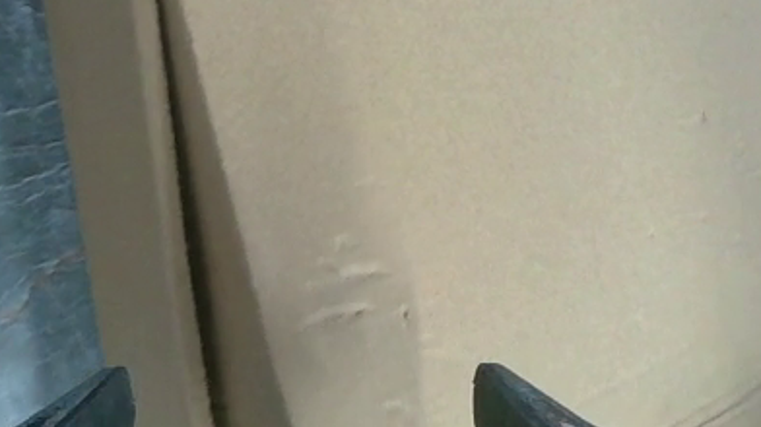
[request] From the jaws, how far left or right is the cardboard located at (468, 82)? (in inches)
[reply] right by 1.8
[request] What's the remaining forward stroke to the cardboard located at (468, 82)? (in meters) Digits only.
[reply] 0.087
